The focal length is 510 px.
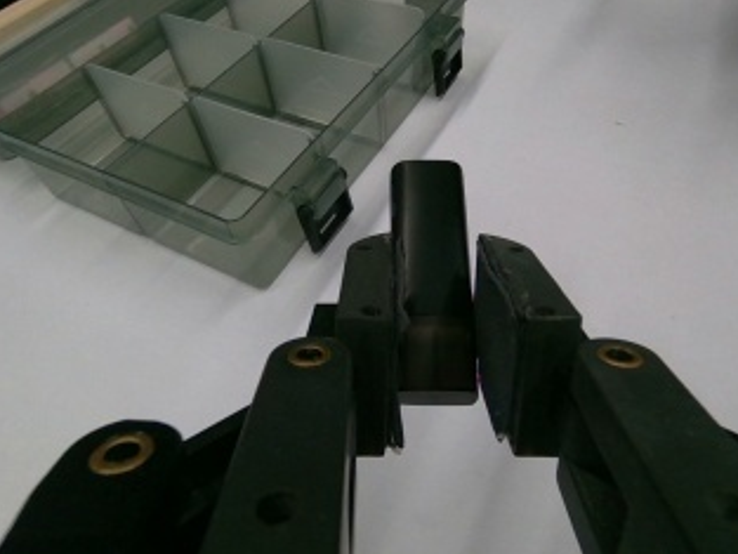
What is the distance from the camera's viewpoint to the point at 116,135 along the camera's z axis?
0.862ft

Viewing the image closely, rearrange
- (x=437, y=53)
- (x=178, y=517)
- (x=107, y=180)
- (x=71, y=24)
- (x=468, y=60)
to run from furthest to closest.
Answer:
(x=71, y=24) → (x=468, y=60) → (x=437, y=53) → (x=107, y=180) → (x=178, y=517)

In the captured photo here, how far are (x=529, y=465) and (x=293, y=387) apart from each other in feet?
0.373

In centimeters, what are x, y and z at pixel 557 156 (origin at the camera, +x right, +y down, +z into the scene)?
(8.9, -5.7, 23.5)

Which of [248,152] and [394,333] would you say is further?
[248,152]

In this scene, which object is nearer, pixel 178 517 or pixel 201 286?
pixel 178 517

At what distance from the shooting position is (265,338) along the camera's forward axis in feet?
0.627

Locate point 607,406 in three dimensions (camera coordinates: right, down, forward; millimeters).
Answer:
(30, 16, 62)

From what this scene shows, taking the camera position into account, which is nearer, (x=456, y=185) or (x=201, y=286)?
(x=456, y=185)

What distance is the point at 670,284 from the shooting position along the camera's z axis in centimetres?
18.8

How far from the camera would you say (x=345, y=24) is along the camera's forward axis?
0.863 feet

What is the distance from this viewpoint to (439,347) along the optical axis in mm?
95

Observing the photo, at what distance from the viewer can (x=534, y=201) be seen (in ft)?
0.721

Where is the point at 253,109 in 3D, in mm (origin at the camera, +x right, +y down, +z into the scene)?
(-55, -81, 251)

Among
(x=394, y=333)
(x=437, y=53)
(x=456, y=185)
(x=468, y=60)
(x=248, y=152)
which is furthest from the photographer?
(x=468, y=60)

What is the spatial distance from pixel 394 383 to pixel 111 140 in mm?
235

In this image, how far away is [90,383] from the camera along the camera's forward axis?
0.614 ft

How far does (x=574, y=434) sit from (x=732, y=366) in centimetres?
13.0

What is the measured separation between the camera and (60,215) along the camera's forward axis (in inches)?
9.53

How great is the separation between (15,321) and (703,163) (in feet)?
0.985

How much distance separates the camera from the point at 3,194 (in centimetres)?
25.5

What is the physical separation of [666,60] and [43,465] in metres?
0.343

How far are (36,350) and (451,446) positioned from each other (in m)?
0.157
